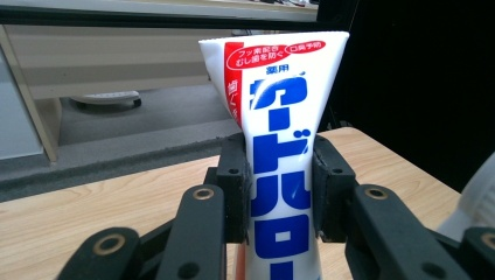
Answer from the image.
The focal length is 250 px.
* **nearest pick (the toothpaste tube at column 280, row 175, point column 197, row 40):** the toothpaste tube at column 280, row 175
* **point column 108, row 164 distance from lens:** 1174 millimetres
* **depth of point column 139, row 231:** 280 millimetres
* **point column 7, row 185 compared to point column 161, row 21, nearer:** point column 161, row 21
